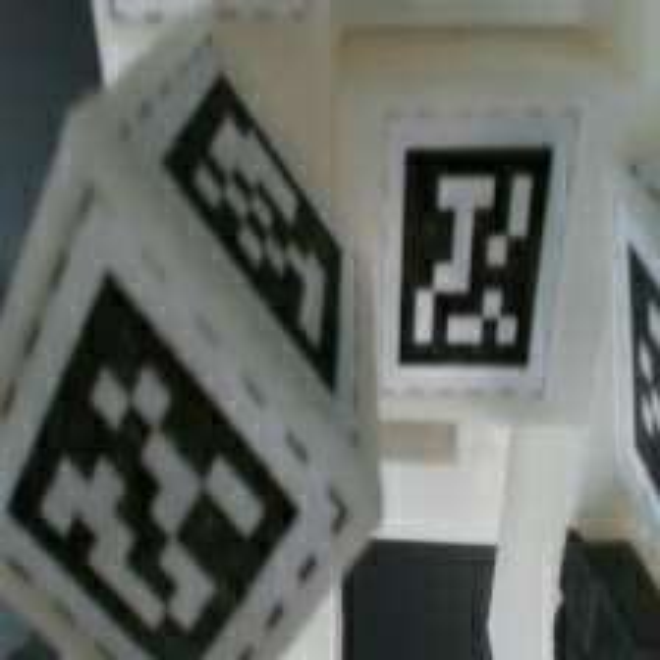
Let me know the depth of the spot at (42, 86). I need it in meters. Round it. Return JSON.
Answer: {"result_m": 0.16}
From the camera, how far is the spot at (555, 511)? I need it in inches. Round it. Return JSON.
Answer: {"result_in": 3}
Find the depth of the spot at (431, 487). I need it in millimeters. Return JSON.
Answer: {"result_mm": 163}
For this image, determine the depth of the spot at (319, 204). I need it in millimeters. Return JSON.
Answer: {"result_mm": 64}
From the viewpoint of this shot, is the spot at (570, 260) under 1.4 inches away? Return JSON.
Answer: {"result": false}
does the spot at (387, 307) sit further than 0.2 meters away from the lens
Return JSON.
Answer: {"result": false}
